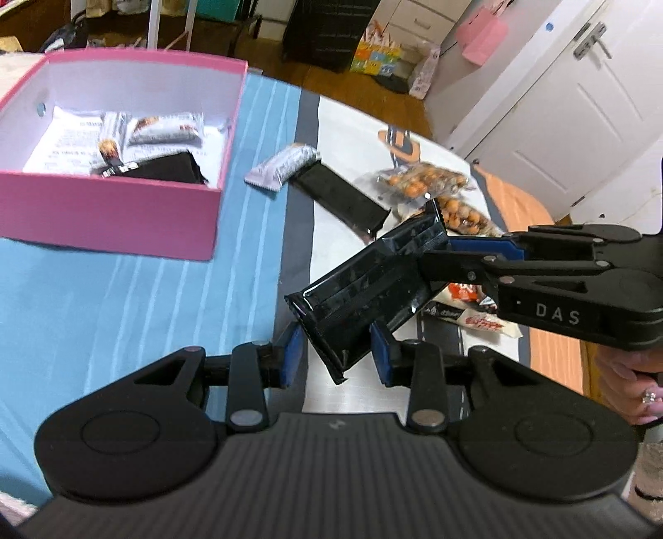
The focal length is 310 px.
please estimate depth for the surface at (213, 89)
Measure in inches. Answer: I'd say 12.6 in.
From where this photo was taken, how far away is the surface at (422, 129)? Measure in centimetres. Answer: It's about 145.3 cm away.
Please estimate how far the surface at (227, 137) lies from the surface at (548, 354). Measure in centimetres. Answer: Estimated: 57.4 cm.
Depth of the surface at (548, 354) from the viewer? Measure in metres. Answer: Around 0.389 m.
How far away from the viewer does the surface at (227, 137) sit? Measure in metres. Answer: Approximately 0.372 m.
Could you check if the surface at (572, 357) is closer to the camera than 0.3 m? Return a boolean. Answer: False
